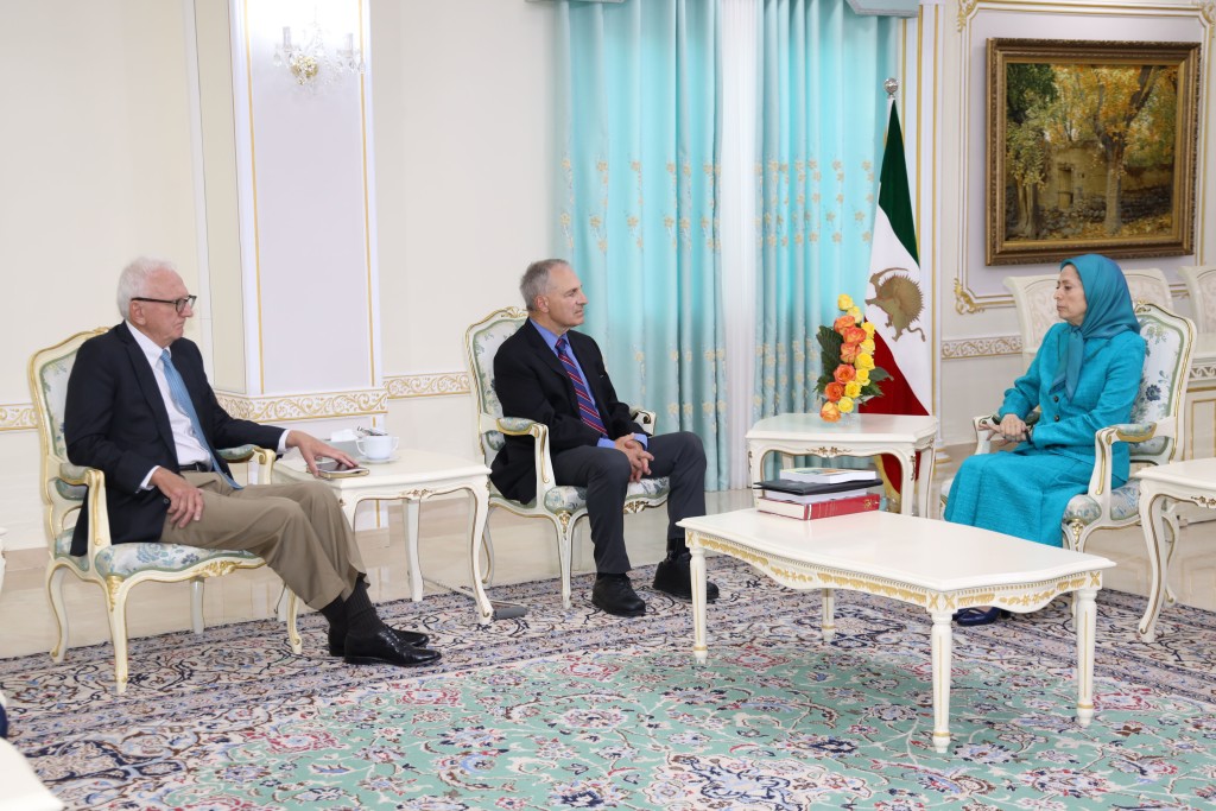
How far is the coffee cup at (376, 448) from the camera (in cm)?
482.8
